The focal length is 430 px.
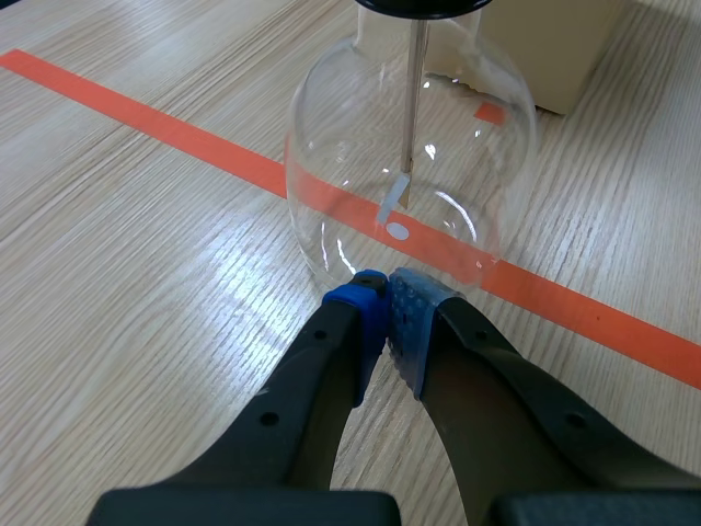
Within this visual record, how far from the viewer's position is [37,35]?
313 mm

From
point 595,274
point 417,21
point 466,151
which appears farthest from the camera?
point 466,151

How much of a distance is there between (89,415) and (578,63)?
0.286 m

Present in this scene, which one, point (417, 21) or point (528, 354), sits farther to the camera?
point (528, 354)

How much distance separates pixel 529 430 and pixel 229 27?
33.9 cm

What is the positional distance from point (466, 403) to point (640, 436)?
0.322 feet

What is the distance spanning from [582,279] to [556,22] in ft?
0.450

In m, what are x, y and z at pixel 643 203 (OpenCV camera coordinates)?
(0.148, -0.035, 0.218)

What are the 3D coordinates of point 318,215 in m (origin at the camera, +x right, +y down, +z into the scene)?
(-0.017, -0.028, 0.211)

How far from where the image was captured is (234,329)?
18.2 centimetres

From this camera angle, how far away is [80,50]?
301 millimetres

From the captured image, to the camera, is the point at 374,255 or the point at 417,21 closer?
the point at 417,21

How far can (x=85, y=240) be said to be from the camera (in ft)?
0.685

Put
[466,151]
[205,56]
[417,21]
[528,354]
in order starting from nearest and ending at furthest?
1. [417,21]
2. [528,354]
3. [466,151]
4. [205,56]

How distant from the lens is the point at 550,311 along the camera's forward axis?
0.185 m

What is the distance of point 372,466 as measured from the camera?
0.151m

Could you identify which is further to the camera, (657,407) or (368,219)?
(368,219)

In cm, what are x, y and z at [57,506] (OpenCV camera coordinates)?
(-10.2, 8.1, 14.6)

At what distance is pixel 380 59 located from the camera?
11.5 cm

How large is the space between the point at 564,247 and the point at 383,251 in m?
0.086

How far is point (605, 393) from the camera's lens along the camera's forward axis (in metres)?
0.165

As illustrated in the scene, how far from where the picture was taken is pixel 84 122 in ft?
0.845

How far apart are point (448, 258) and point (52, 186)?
0.694ft
